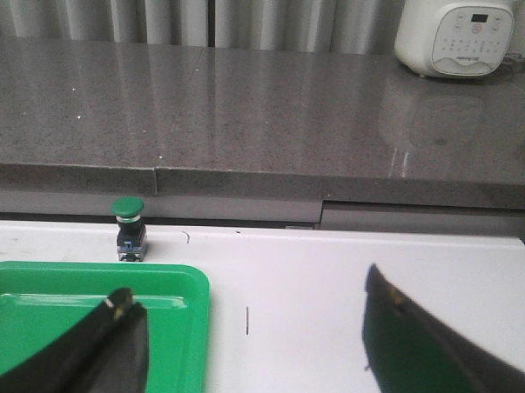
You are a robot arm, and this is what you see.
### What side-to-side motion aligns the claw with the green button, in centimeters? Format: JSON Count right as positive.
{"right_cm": -15}

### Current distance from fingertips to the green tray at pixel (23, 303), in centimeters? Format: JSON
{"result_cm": 44}

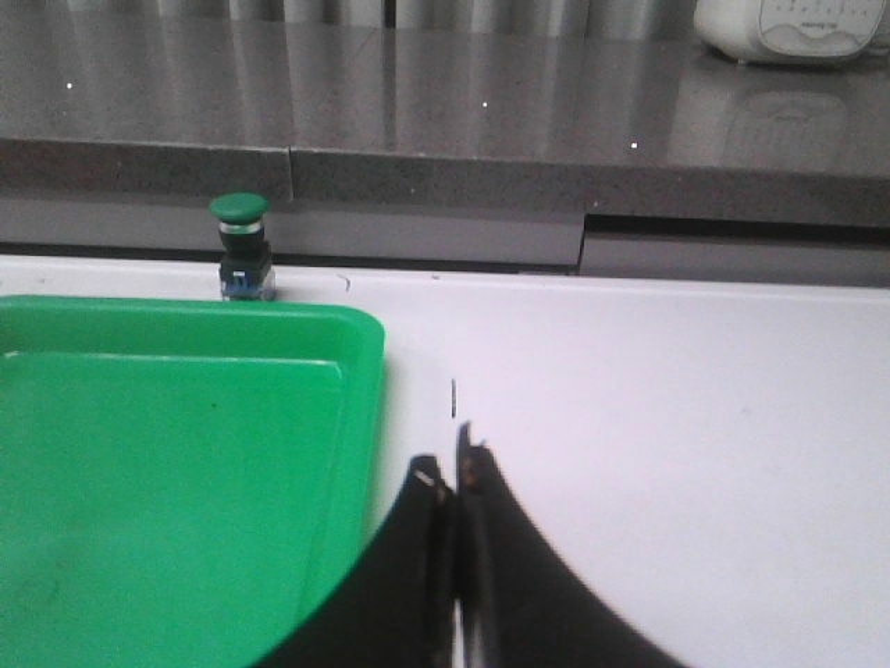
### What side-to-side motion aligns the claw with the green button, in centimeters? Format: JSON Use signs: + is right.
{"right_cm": -14}

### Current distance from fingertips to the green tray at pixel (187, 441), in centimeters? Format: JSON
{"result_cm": 28}

